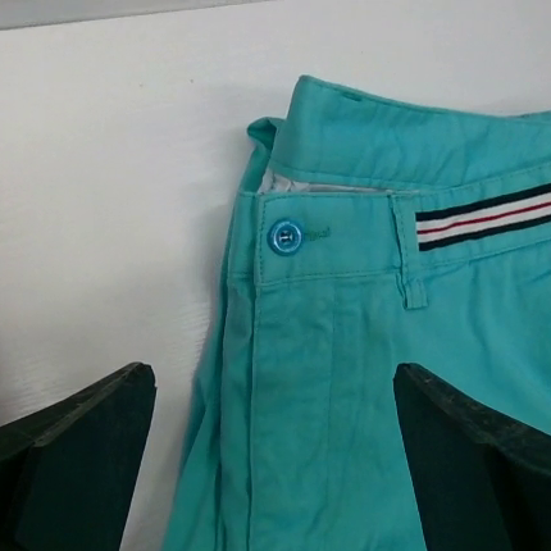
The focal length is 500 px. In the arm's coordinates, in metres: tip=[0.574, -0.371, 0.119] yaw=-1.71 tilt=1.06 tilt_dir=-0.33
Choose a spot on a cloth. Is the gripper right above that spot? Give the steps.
Cloth: at (315, 424)
Going straight down, the gripper lands at: (234, 373)
Gap right in the image ≈ 0.035 m
Gap up in the image ≈ -0.022 m
Image right, in the arm's axes = (cos(yaw), sin(yaw)) = (cos(-1.71), sin(-1.71)) = (-0.139, -0.990)
Image up, in the arm's axes = (-sin(yaw), cos(yaw)) = (0.990, -0.139)
Move = gap right × image right + gap up × image up = 0.035 × (-0.139, -0.990) + (-0.022) × (0.990, -0.139) = (-0.027, -0.032) m
Goal = tip + move = (0.574, -0.371) + (-0.027, -0.032) = (0.547, -0.403) m
Distance to move = √((-0.027)² + (-0.032)²) = 0.042 m
Lined up (within 0.02 m)? 0.042 ≥ 0.02, so no
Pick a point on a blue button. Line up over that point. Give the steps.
Blue button: at (285, 236)
Going straight down, the gripper lands at: (234, 373)
Gap right in the image ≈ 0.018 m
Gap up in the image ≈ 0.056 m
Image right, in the arm's axes = (cos(yaw), sin(yaw)) = (cos(-1.71), sin(-1.71)) = (-0.139, -0.990)
Image up, in the arm's axes = (-sin(yaw), cos(yaw)) = (0.990, -0.139)
Move = gap right × image right + gap up × image up = 0.018 × (-0.139, -0.990) + 0.056 × (0.990, -0.139) = (0.053, -0.026) m
Goal = tip + move = (0.574, -0.371) + (0.053, -0.026) = (0.627, -0.397) m
Distance to move = √(0.053² + (-0.026)²) = 0.059 m
Lined up before the move (within 0.02 m)? 0.059 ≥ 0.02, so no
